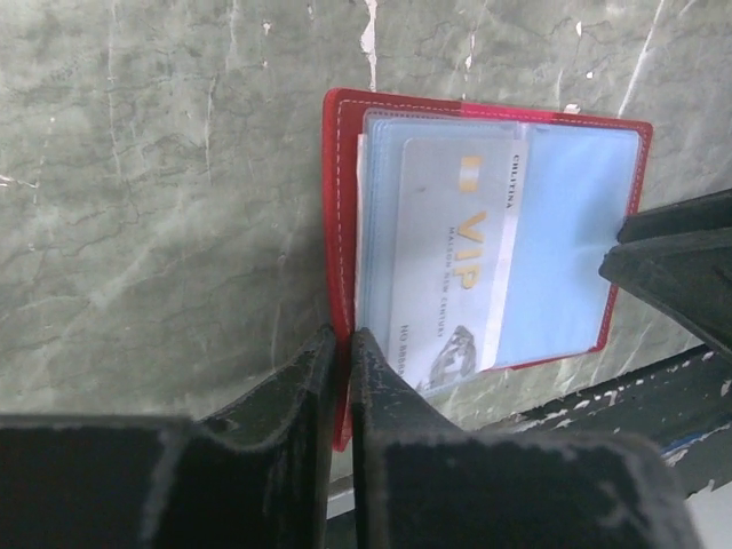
the spot at pixel (296, 372) distance from viewpoint: 0.12 m.
the spot at pixel (102, 192) distance from viewpoint: 0.13 m.
the spot at pixel (205, 329) distance from viewpoint: 0.15 m.
the spot at pixel (400, 140) distance from viewpoint: 0.16 m.
the spot at pixel (45, 265) distance from viewpoint: 0.13 m.
